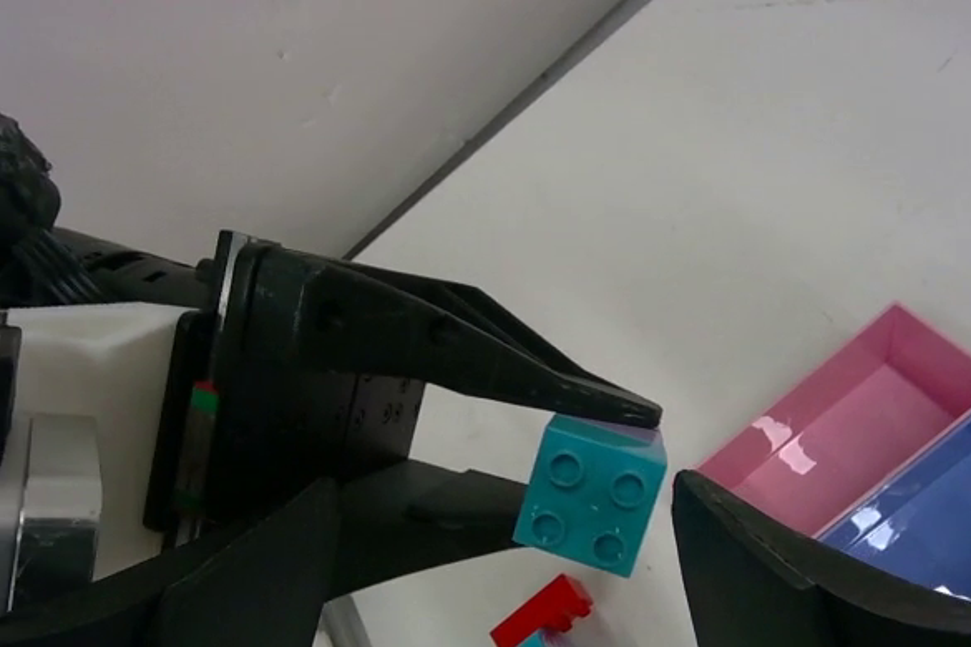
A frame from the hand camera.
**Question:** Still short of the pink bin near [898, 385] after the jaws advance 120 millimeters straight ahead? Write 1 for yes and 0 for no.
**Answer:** 1

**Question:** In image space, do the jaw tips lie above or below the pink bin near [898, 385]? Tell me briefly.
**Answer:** In the picture, the jaw tips are below the pink bin near [898, 385].

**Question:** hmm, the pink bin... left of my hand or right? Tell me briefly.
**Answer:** Right for the pink bin.

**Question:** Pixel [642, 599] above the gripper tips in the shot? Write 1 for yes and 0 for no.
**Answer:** 0.

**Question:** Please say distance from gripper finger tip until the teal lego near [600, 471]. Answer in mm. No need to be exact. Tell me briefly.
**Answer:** Around 26 millimeters, I'd say.

